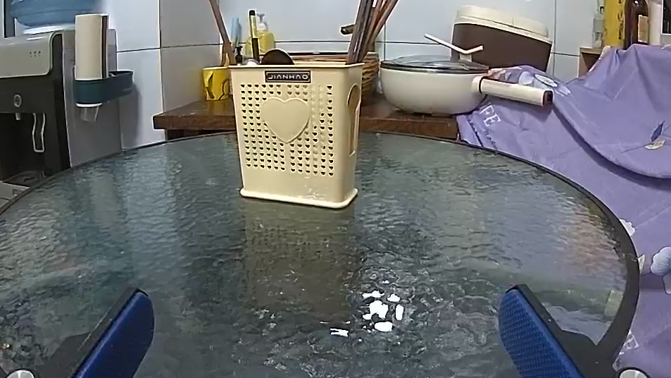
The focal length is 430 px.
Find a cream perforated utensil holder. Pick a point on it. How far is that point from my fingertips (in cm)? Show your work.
Where the fingertips would meet: pixel (328, 282), depth ≈ 12.9 cm
Cream perforated utensil holder: pixel (296, 113), depth ≈ 46.5 cm
Ahead = object depth − fingertip depth = 46.5 − 12.9 = 33.6 cm
Right of the fingertips ≈ -3.2 cm
Down from the fingertips ≈ -8.9 cm
Total distance = √(ahead² + right² + down²) = √(33.6² + (-3.2)² + (-8.9)²) = 34.9 cm
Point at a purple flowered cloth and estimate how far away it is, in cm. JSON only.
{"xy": [655, 117], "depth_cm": 74.5}
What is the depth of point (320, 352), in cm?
25.3
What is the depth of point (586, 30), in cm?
126.7
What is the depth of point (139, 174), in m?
0.611
